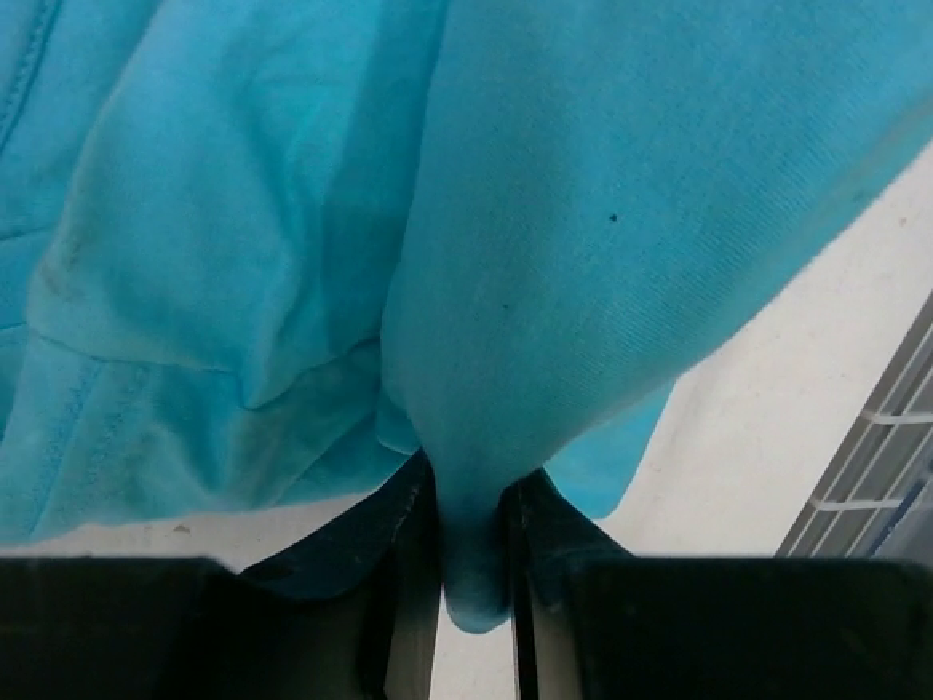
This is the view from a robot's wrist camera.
Right now, the turquoise cloth at column 321, row 238 is six centimetres from the gripper tips.
